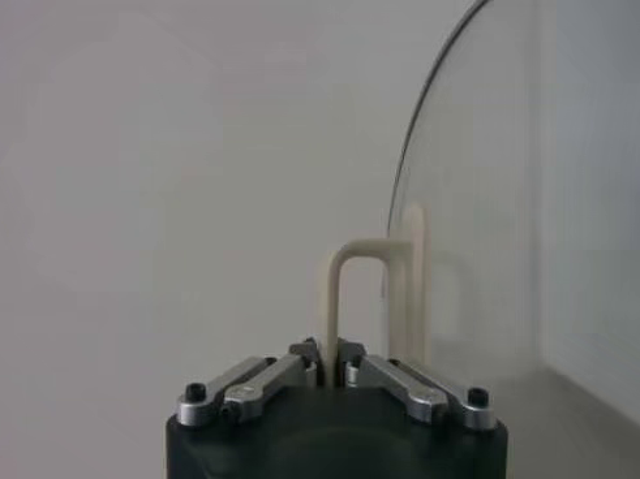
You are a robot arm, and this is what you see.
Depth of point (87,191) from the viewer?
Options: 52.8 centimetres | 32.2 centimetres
52.8 centimetres
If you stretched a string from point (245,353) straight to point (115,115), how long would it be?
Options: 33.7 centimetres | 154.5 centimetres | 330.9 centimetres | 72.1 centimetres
33.7 centimetres
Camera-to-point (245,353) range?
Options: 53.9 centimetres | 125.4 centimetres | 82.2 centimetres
53.9 centimetres
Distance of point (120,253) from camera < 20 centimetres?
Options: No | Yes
No
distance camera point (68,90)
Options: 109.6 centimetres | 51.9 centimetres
51.9 centimetres
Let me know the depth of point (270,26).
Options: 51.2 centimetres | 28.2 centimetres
51.2 centimetres
